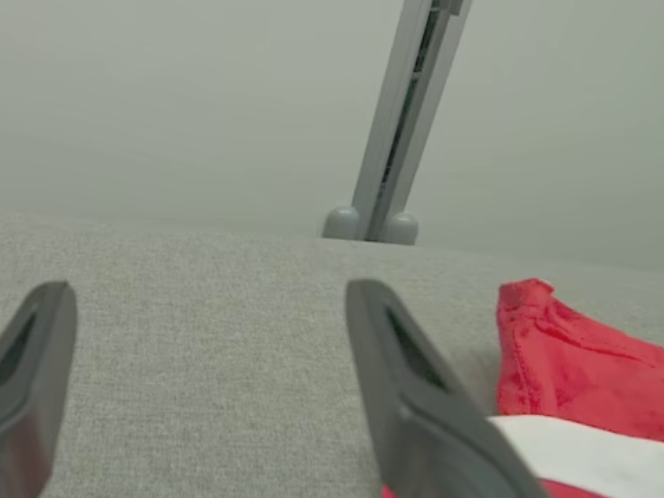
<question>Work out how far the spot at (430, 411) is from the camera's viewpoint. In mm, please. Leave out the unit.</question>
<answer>81</answer>
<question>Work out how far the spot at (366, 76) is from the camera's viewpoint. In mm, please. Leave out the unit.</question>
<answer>748</answer>
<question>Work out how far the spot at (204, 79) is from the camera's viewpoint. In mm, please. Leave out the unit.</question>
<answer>709</answer>
